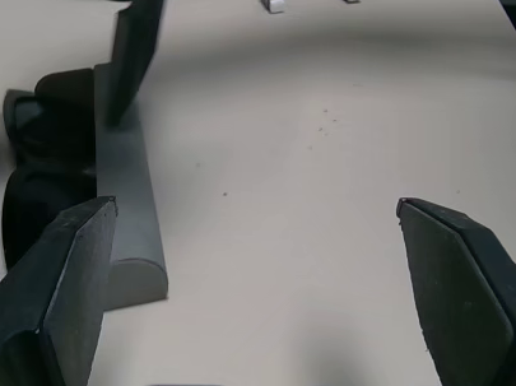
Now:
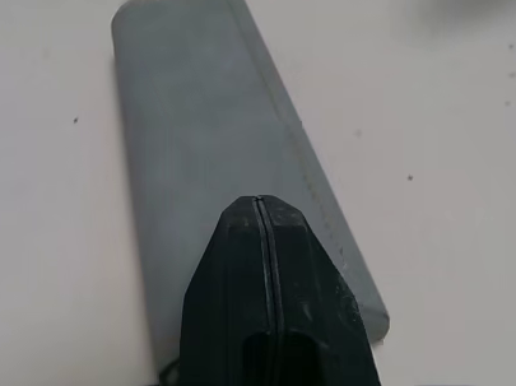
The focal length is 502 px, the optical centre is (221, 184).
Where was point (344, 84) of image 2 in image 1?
[199, 134]
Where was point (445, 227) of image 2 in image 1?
[242, 225]
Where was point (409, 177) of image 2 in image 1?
[225, 194]
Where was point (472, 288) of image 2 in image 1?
[248, 263]
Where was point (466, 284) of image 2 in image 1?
[246, 260]
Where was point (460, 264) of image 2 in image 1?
[245, 248]
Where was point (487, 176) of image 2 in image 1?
[281, 193]
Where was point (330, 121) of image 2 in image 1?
[182, 158]
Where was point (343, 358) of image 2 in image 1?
on the gripper
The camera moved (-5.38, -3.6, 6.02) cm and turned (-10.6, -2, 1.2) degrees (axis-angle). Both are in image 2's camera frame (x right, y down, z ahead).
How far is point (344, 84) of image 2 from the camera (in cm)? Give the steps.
Match in image 1: (199, 134)
Lens distortion: small
Corrected for the turn = (199, 134) rotated by (10.6, 2, -1.2) degrees = (214, 38)
Shift in x = 214 - 344 = -130 px
Pixels from centre = 214 - 221 = -7 px
Depth = (focal length * move right - pixels from centre * move ahead) / shift = (502 * (-5.38) - (-7) * 6.02) / (-130) = (-2700.76 - (-42.14)) / (-130) = -2658.62 / (-130) = 20.5 cm
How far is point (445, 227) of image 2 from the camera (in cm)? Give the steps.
Match in image 1: (242, 225)
Lens distortion: small
Corrected for the turn = (242, 225) rotated by (10.6, 2, -1.2) degrees = (260, 131)
Shift in x = 260 - 445 = -185 px
Pixels from centre = 260 - 221 = 39 px
Depth = (focal length * move right - pixels from centre * move ahead) / shift = (502 * (-5.38) - 39 * 6.02) / (-185) = (-2700.76 - 234.78) / (-185) = -2935.54 / (-185) = 15.9 cm
